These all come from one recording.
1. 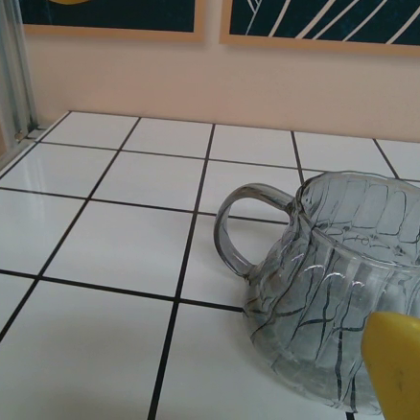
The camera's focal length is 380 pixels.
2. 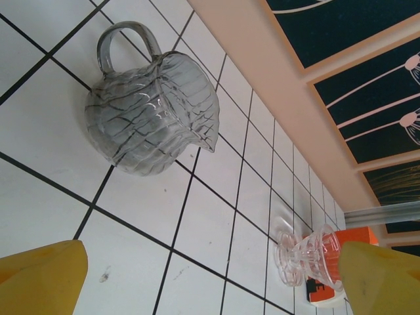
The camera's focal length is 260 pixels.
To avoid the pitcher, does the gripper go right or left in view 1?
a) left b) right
a
